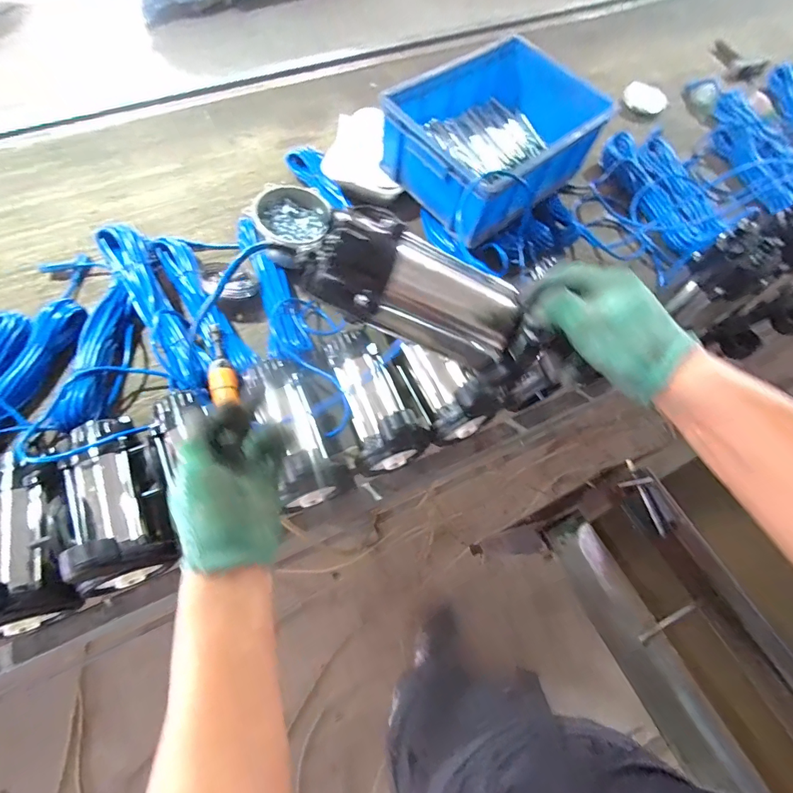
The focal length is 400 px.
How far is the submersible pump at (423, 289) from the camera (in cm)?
39.5
